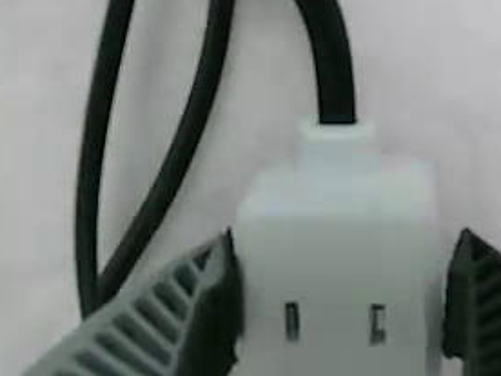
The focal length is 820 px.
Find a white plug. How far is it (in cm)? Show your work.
Pixel: (340, 251)
Endpoints: (245, 306), (440, 306)
Size in pixels = 440 - 245 = 195 px
True size: about 2.8 cm
Distance from the camera = focal length * true size / size in pixels = 820 * 2.8 / 195 = 11.8 cm
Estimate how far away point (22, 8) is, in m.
0.131
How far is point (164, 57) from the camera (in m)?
0.136
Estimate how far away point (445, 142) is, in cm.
13.7
